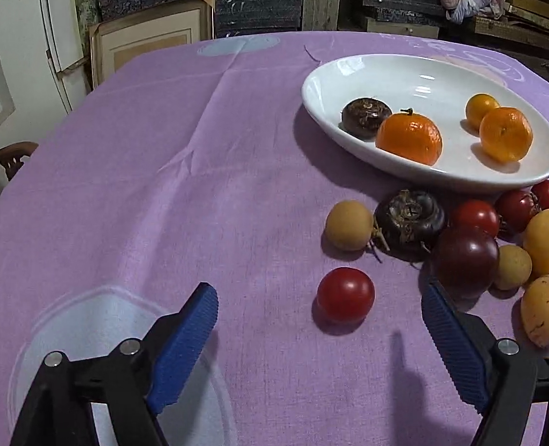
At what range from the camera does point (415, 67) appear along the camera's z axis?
30.9 cm

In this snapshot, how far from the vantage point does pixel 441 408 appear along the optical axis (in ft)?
0.34

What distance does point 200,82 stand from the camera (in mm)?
379

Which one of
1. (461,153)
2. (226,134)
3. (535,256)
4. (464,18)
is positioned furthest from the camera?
(464,18)

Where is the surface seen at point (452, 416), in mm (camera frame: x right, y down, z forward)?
(77, 92, 100)

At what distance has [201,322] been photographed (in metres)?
0.10

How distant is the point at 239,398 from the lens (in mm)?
122

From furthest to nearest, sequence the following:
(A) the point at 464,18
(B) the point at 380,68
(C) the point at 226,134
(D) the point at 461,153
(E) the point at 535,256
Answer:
(A) the point at 464,18 → (B) the point at 380,68 → (C) the point at 226,134 → (D) the point at 461,153 → (E) the point at 535,256

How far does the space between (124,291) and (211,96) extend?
25.9 cm

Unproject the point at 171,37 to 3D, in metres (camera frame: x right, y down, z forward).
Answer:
(-0.478, -0.783, 1.070)

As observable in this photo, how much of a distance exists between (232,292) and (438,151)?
6.19 inches

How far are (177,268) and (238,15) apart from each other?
1.32 m

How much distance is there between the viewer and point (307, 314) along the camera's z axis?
148 mm

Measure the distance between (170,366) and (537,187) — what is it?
248 millimetres

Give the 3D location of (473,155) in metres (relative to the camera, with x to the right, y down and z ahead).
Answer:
(0.167, -0.056, 0.210)

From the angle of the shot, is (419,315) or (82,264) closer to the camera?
(419,315)

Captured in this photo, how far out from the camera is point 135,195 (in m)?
0.23

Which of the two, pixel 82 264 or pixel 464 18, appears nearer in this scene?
pixel 82 264

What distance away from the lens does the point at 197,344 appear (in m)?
0.10

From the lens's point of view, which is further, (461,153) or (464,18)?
(464,18)

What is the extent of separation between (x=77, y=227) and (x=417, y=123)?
267mm

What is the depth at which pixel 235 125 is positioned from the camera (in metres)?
0.28

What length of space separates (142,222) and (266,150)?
11.7 cm
